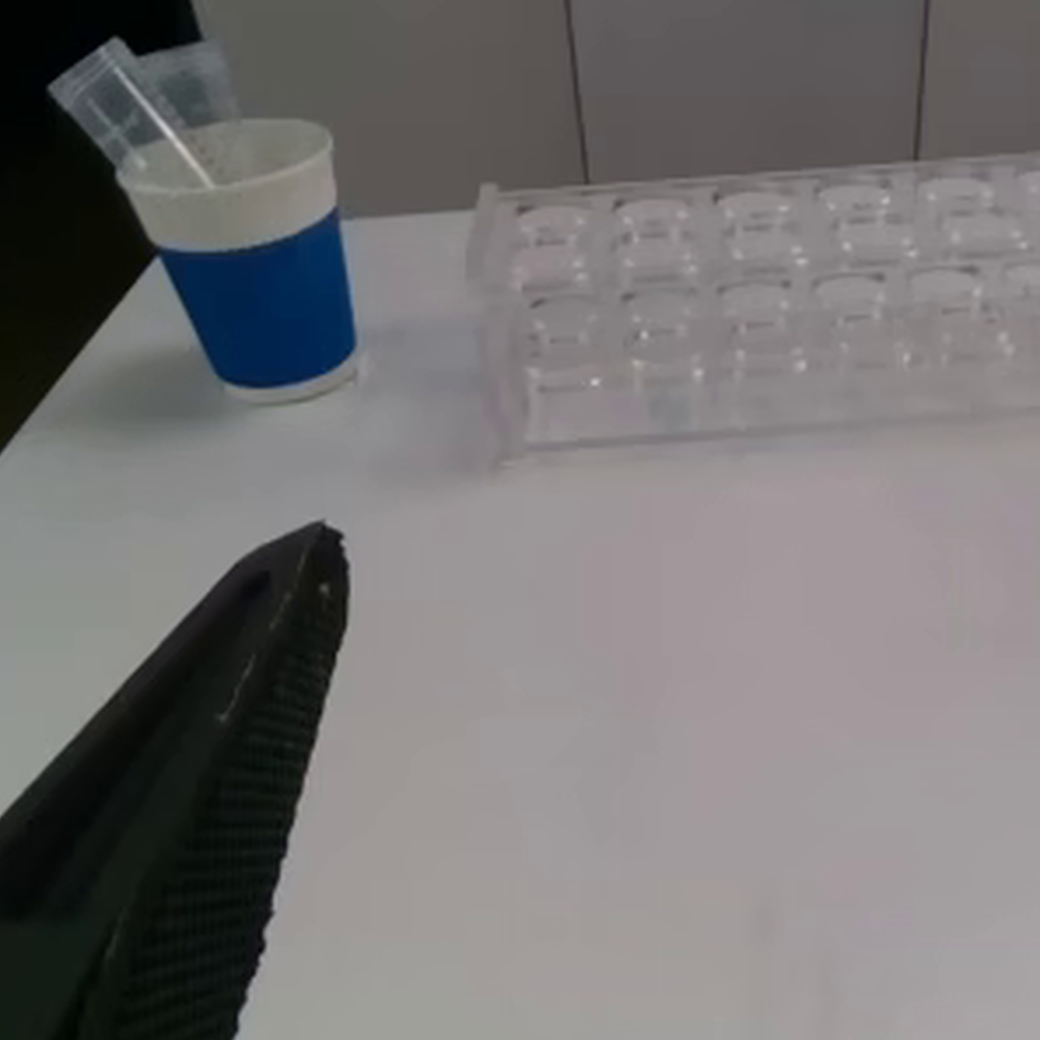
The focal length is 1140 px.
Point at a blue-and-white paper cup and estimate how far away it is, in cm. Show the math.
Position in the image: (243, 232)
Opposite edges: (221, 123), (256, 401)
Size in the image = √((256 − 221)² + (401 − 123)²) = 280 px
Actual size ≈ 10.7 cm
Distance = focal length × actual size / size in the image = 1140 × 10.7 / 280 = 43.6 cm
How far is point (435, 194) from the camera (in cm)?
127.3
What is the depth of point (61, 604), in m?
0.371
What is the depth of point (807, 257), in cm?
38.7
